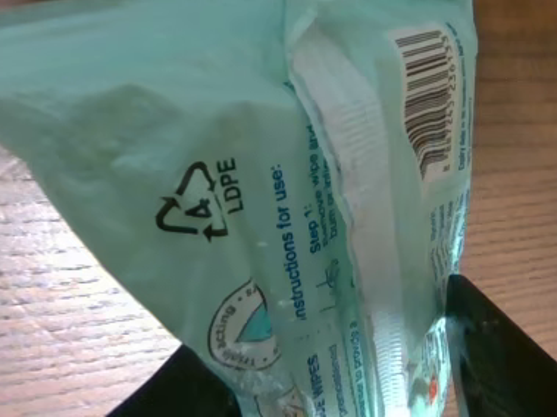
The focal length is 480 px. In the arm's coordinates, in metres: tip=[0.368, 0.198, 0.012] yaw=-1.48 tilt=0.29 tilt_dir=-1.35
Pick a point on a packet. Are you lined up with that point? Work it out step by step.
Packet: at (231, 113)
Where the gripper would land: (335, 325)
Offset right in the picture ≈ -0.018 m
Offset up in the picture ≈ 0.049 m
Picture right, in the arm's axes = (cos(yaw), sin(yaw)) = (cos(-1.48), sin(-1.48)) = (0.091, -0.996)
Picture up, in the arm's axes = (-sin(yaw), cos(yaw)) = (0.996, 0.091)
Move = offset right * picture right + offset up * picture up = -0.018 * (0.091, -0.996) + 0.049 * (0.996, 0.091) = (0.047, 0.022) m
Goal = tip + move = (0.368, 0.198) + (0.047, 0.022) = (0.415, 0.220) m
Length of the move = sqrt(0.047^2 + 0.022^2) = 0.052 m
Lined up (within 0.02 m)? 0.052 >= 0.02, so no
